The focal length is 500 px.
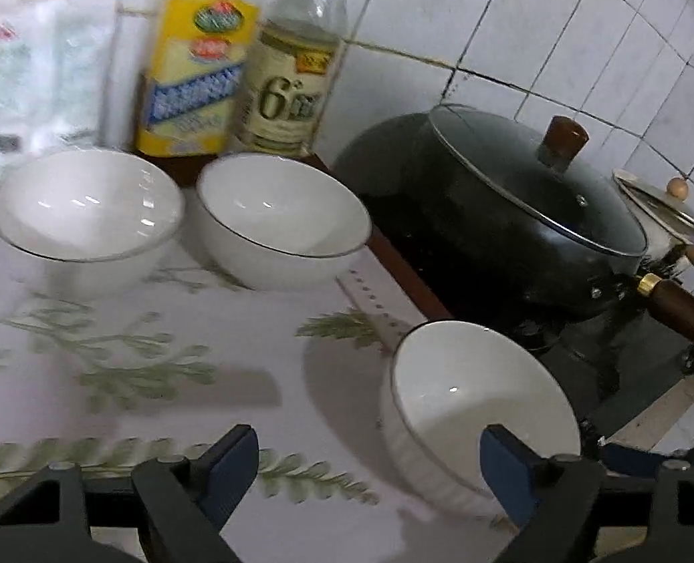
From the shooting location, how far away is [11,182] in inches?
9.93

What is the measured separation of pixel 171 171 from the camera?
38.3 centimetres

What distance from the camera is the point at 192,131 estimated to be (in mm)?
369

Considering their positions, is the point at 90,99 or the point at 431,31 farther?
the point at 431,31

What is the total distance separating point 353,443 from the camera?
0.902 ft

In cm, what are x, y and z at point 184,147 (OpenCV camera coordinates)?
(-13.0, -10.8, 37.5)

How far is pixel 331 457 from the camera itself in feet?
0.867

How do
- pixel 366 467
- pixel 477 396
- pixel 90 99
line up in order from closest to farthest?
pixel 366 467 → pixel 477 396 → pixel 90 99

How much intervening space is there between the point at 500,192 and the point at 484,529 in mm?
247

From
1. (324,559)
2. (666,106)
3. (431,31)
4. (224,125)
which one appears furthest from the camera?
(666,106)

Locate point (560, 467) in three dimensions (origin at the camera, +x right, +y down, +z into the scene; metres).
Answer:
(0.045, 0.039, 0.093)

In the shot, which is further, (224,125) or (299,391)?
(224,125)

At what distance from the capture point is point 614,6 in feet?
1.916

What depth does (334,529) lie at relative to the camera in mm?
229

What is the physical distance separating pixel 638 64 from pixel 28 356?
3.110 ft

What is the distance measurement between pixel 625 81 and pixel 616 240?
54.4 cm

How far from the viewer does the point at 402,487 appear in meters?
0.263

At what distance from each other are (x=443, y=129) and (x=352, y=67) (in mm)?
128

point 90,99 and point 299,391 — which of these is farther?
point 90,99

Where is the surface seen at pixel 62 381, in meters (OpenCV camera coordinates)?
(-0.154, 0.051, 0.234)

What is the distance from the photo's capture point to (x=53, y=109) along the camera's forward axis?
30.7 centimetres

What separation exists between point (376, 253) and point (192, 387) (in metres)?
0.212

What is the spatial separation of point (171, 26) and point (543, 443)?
1.199ft
